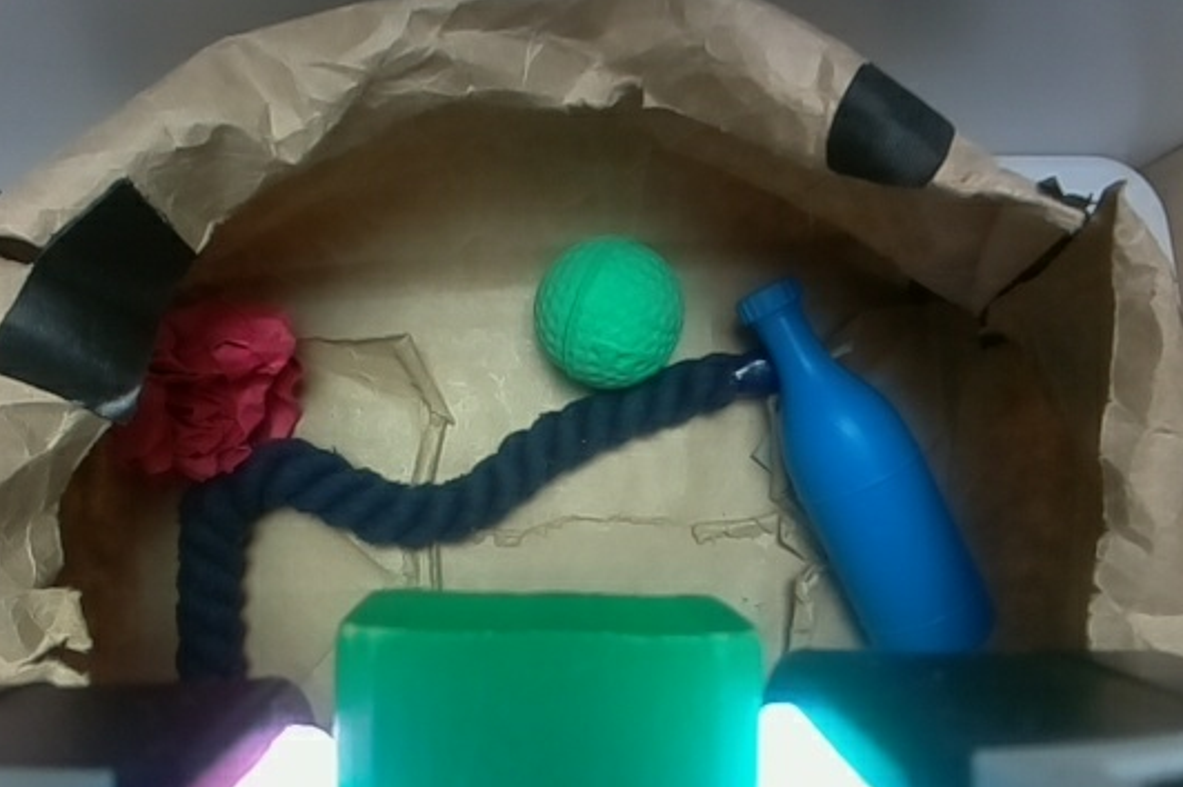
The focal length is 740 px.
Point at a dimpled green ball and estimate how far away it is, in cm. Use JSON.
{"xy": [612, 299], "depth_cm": 18.7}
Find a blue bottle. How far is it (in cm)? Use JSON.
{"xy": [863, 483], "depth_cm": 18.8}
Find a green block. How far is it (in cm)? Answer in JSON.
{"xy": [548, 754], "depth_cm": 6.8}
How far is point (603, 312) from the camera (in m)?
0.19
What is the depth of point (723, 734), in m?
0.07
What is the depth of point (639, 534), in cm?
21.9
